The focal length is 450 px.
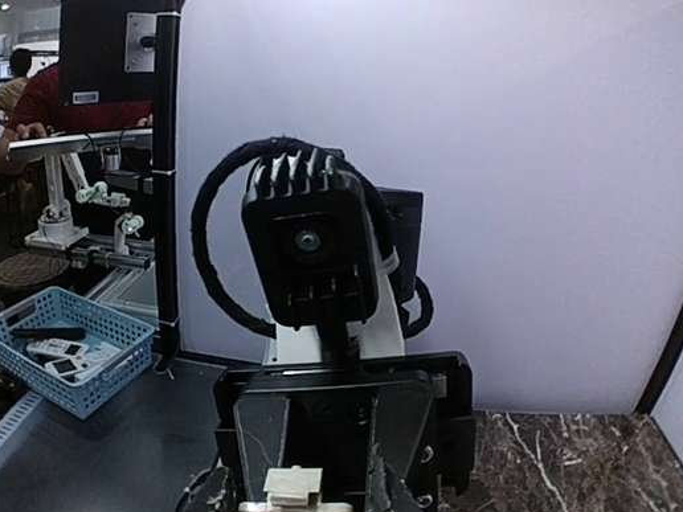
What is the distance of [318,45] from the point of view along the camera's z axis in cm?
61.8

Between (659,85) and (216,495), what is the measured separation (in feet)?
2.770

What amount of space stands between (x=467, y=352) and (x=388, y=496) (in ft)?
2.504

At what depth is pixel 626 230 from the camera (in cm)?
70.2

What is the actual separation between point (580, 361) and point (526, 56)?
0.574m

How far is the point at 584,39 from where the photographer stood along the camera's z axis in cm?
59.1

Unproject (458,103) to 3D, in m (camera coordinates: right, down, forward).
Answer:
(0.179, -0.227, 0.643)

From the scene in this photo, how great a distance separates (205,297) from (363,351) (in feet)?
2.112

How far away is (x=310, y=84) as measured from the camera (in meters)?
0.639

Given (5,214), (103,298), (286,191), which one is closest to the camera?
(286,191)

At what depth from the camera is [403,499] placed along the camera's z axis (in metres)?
0.077

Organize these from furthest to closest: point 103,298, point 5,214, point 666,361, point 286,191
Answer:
1. point 5,214
2. point 103,298
3. point 666,361
4. point 286,191

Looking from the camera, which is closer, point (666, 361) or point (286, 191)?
point (286, 191)

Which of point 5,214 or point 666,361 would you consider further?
point 5,214

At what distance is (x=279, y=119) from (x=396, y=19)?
232 millimetres

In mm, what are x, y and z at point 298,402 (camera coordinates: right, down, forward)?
(-15, 53, 158)

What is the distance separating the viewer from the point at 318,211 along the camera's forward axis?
132 mm

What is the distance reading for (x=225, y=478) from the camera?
3.31 inches

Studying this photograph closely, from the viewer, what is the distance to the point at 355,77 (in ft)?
2.080

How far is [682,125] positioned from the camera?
0.626 m

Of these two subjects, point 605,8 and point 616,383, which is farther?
point 616,383

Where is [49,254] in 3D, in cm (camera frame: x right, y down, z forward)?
(-84.0, -0.4, 112.3)

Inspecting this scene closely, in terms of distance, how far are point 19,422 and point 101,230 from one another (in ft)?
2.464
